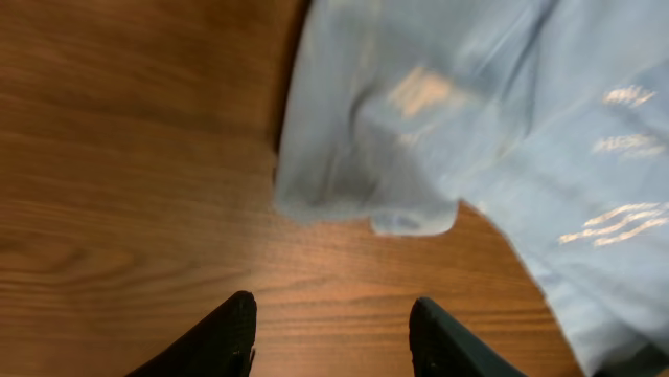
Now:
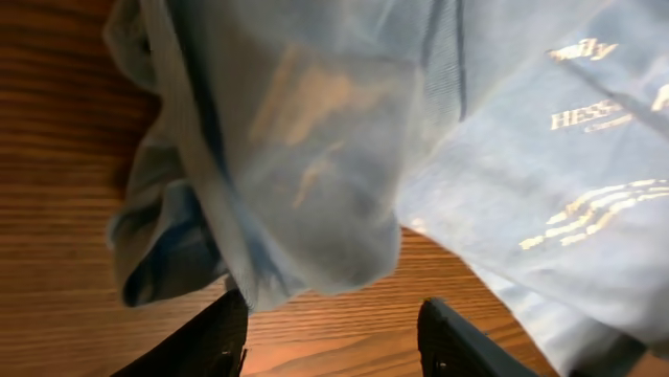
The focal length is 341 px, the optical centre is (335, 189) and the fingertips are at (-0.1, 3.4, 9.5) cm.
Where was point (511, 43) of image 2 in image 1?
[567, 89]
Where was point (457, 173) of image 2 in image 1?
[518, 173]
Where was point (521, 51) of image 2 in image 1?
[574, 94]
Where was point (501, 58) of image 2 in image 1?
[560, 97]
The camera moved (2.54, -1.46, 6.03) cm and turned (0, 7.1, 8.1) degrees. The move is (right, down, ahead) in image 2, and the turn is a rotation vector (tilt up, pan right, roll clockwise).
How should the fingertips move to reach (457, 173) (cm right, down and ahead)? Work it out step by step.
Match in image 1: (518, 173)
Lens distortion: small
Corrected for the turn = (518, 173) rotated by (0, -7.1, -8.1) degrees = (463, 153)
Shift in y = 153 - 173 = -20 px
Pixels from centre = 153 - 189 = -36 px
Depth = (focal length * move down - pixels from centre * move ahead) / shift = (341 * (-1.46) - (-36) * 6.03) / (-20) = (-497.86 - (-217.08)) / (-20) = -280.78 / (-20) = 14.0 cm
Right of the camera = (x - centre x) * depth / focal length = (457 - 335) * 14.0 / 341 = 5.0 cm
Down from the camera = (y - centre y) * depth / focal length = (173 - 189) * 14.0 / 341 = -0.7 cm
From the fingertips = (right, down, depth) - fingertips = (5.0, -0.7, 14.0) - (-0.1, 3.4, 9.5) = (5.1, -4.1, 4.5) cm
Between the fingers? no
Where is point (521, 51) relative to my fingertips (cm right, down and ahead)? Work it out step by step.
Match in image 1: (574, 94)
Lens distortion: small, but the parallax is too slight for a reliable depth
Depth: about 10.1 cm
Right of the camera = (x - centre x) * depth / focal length = (521 - 335) * 10.1 / 341 = 5.5 cm
Down from the camera = (y - centre y) * depth / focal length = (51 - 189) * 10.1 / 341 = -4.1 cm
From the fingertips = (right, down, depth) - fingertips = (5.5, -4.1, 10.1) - (-0.1, 3.4, 9.5) = (5.6, -7.5, 0.6) cm
Between the fingers? no
